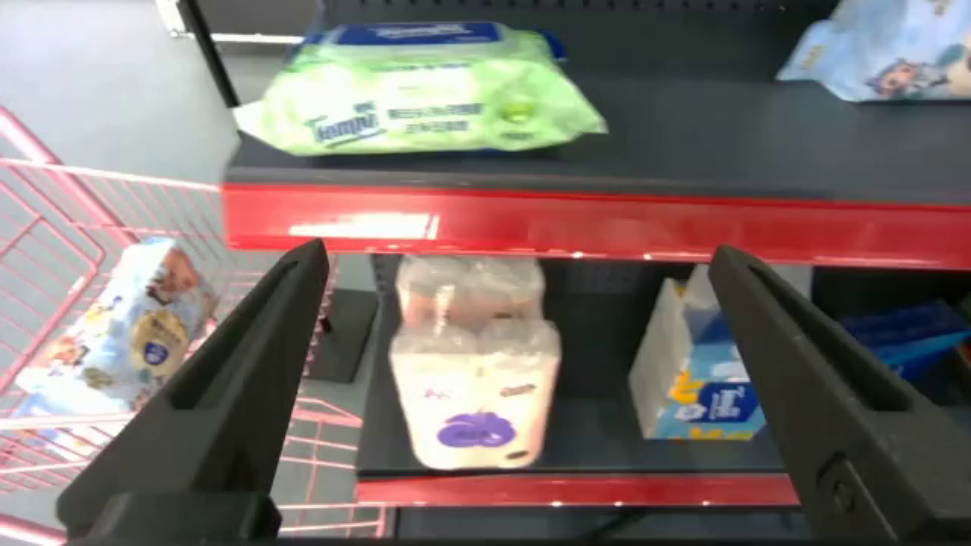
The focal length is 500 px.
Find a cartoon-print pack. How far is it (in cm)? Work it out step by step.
Position in the image: (131, 328)
Edge pixels: (62, 413), (192, 261)
Size in pixels = √((192 − 62)² + (413 − 261)²) = 200 px
Physical size ≈ 21.1 cm
Distance from the camera = focal length × physical size / size in pixels = 500 × 21.1 / 200 = 52.8 cm
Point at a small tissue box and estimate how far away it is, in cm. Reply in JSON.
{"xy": [691, 378], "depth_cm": 50.9}
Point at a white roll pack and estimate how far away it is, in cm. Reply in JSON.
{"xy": [474, 378], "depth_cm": 46.4}
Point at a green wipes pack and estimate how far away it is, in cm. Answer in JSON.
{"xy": [417, 93], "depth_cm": 26.0}
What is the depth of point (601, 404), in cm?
65.6
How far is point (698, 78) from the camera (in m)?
0.380
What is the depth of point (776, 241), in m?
0.289
